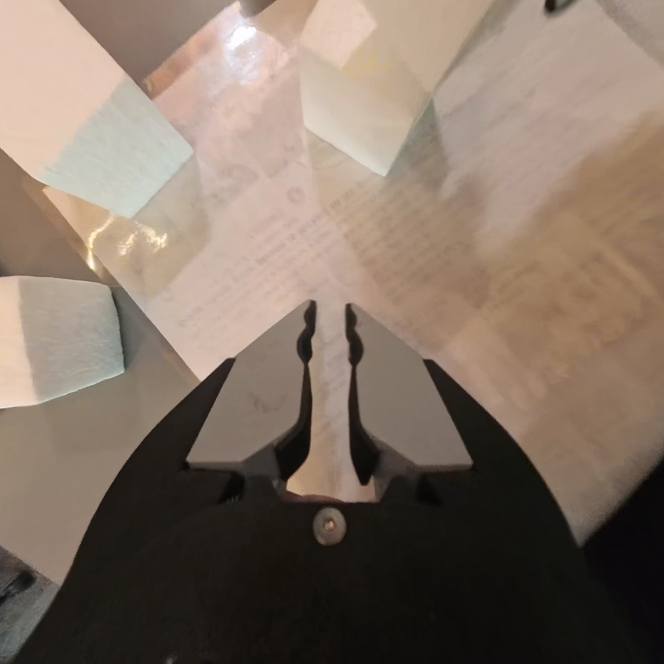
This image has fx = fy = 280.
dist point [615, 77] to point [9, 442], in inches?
around 14.8 in
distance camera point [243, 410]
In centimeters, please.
around 7.6 cm
